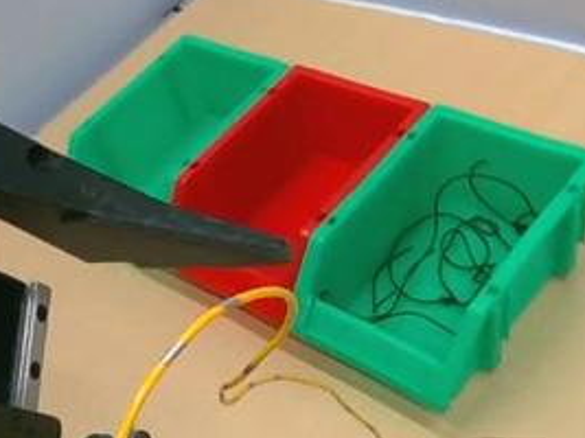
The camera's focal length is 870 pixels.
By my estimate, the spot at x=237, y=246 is 27 cm from the camera.
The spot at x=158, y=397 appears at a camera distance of 59 cm.
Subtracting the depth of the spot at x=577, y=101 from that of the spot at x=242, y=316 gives -10 cm.
